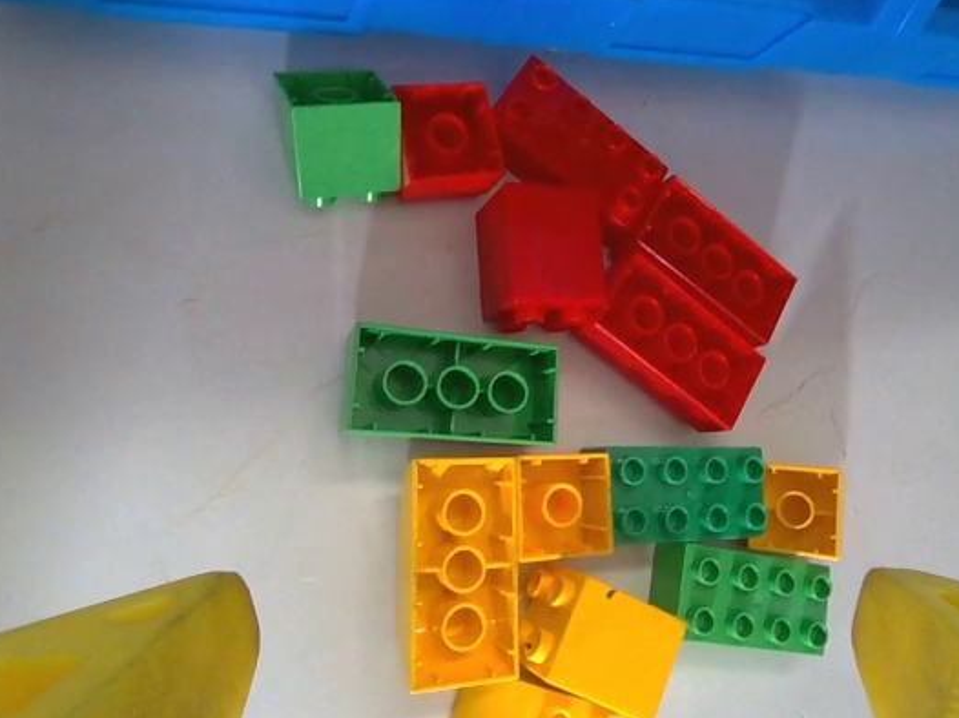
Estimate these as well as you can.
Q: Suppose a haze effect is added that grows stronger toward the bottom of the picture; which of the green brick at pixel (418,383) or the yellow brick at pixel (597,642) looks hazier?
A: the yellow brick
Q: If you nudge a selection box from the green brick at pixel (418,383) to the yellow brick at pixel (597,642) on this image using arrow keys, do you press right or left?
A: right
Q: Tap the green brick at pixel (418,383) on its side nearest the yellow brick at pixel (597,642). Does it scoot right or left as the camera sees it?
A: left
